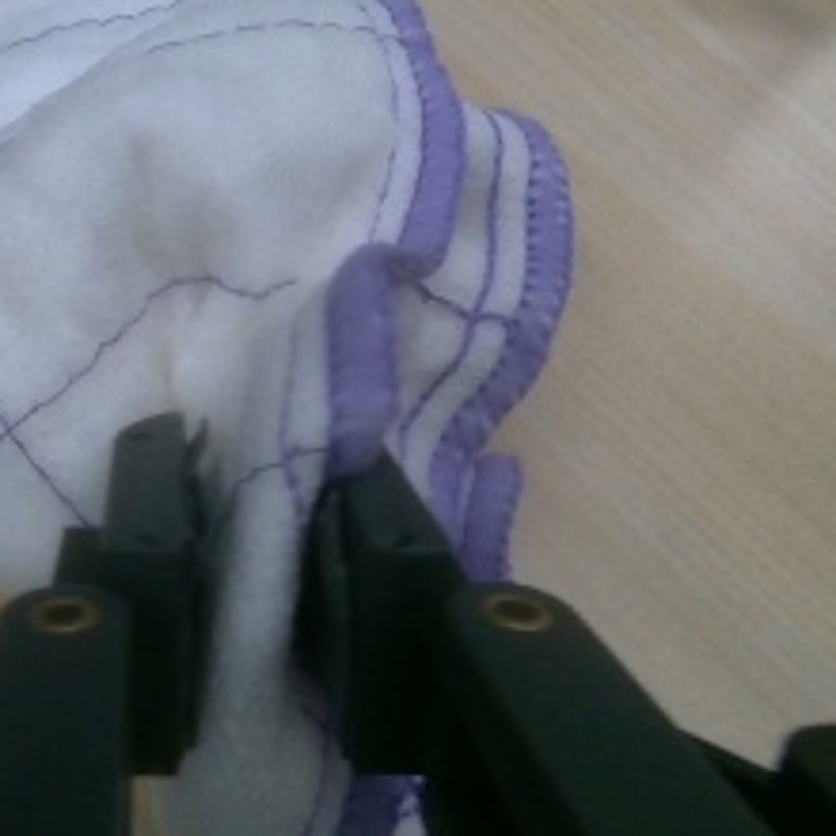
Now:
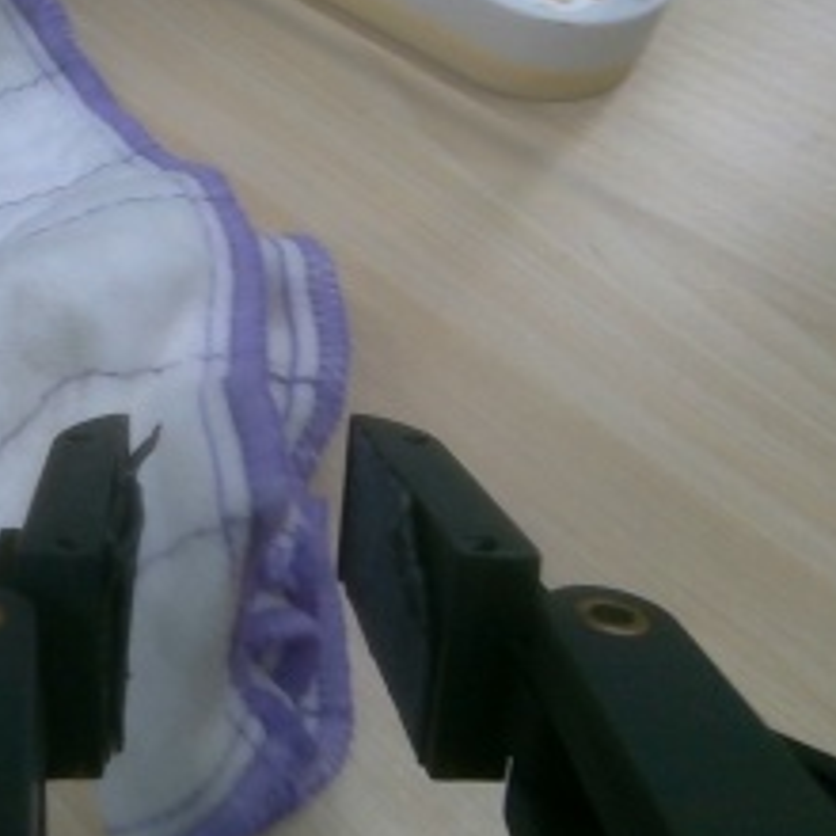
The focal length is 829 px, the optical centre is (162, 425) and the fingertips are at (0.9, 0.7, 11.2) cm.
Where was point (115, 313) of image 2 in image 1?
[259, 196]
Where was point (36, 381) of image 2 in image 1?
[144, 276]
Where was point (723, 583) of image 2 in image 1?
out of view
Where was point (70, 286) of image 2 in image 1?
[204, 143]
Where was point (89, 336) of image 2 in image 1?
[219, 226]
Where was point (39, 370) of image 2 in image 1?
[150, 262]
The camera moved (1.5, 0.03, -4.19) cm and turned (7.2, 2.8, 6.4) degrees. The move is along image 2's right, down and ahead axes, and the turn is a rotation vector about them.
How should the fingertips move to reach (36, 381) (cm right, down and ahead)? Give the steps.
Same point in image 1: (144, 276)
Lens distortion: small
Corrected for the turn = (144, 276) rotated by (-7.2, -2.8, -6.4) degrees = (93, 386)
Shift in x = 93 - 36 = 57 px
Pixels from centre = 93 - 162 = -69 px
Depth = (focal length × move right - pixels from centre × move ahead) / shift = (829 × 1.5 - (-69) × (-4.19)) / 57 = (1243.5 - 289.11) / 57 = 954.39 / 57 = 16.7 cm
Right of the camera = (x - centre x) × depth / focal length = (36 - 162) × 16.7 / 829 = -2.5 cm
Down from the camera = (y - centre y) × depth / focal length = (381 - 425) × 16.7 / 829 = -0.9 cm
Offset = (right, down, depth) - fingertips = (-2.5, -0.9, 16.7) - (0.9, 0.7, 11.2) = (-3.4, -1.6, 5.5) cm
Would closing now pinch that exact spot? no
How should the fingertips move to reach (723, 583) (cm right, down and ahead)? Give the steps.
Same point in image 1: out of view, so can't triangulate
Depth by eye ≈ 16.8 cm
Right of the camera = (x - centre x) × depth / focal length = (723 - 162) × 16.8 / 829 = 11.4 cm
Down from the camera = (y - centre y) × depth / focal length = (583 - 425) × 16.8 / 829 = 3.2 cm
Offset = (right, down, depth) - fingertips = (11.4, 3.2, 16.8) - (0.9, 0.7, 11.2) = (10.5, 2.5, 5.6) cm
Would closing now pinch that exact spot? no
